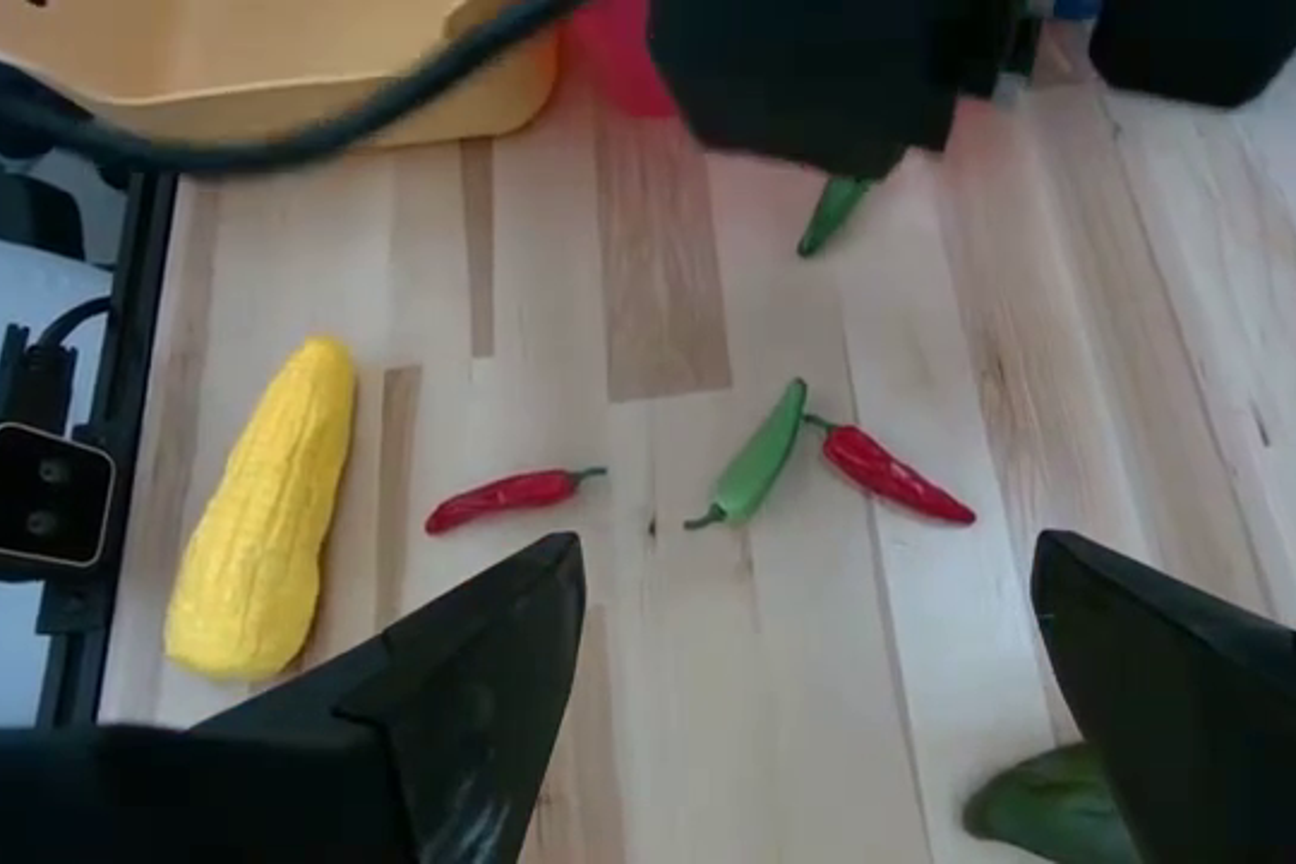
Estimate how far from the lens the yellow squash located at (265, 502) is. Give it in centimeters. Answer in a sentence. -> The range from the camera to the yellow squash located at (265, 502) is 25.2 cm.
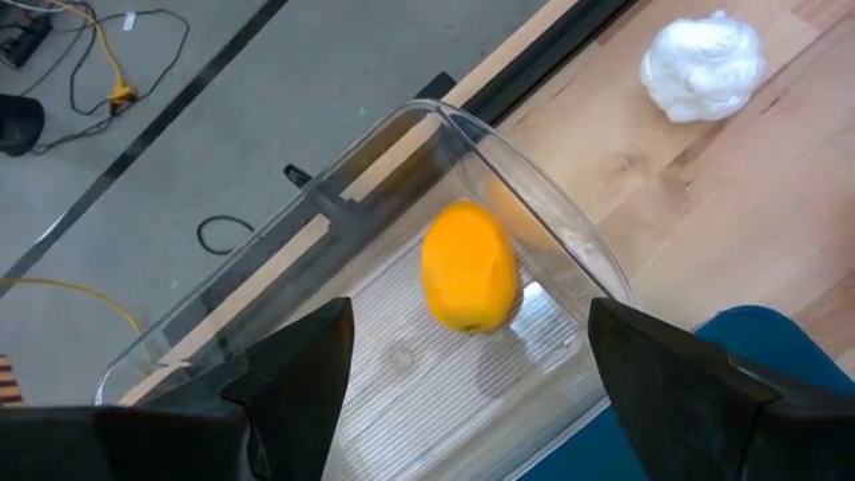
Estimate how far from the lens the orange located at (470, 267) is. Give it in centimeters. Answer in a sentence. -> The range from the camera to the orange located at (470, 267) is 22.8 cm.
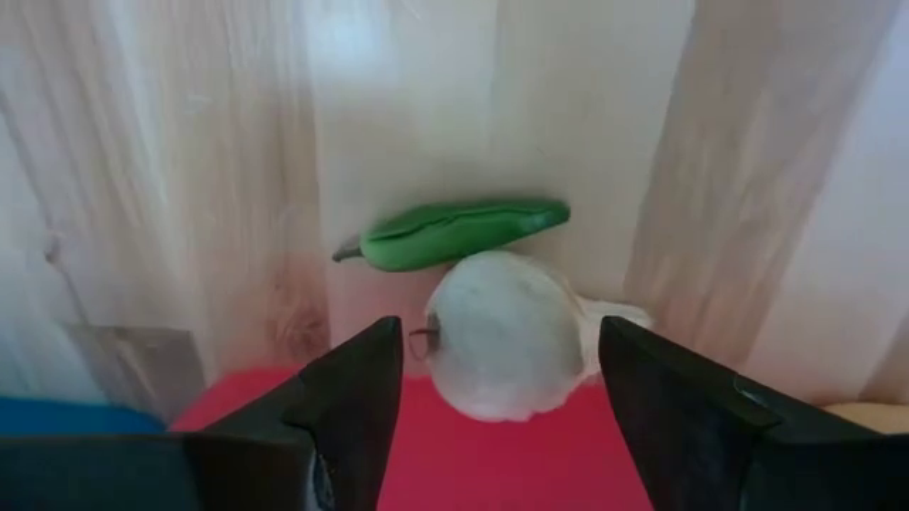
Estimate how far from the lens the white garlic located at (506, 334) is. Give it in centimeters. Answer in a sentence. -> The range from the camera to the white garlic located at (506, 334) is 10.6 cm.
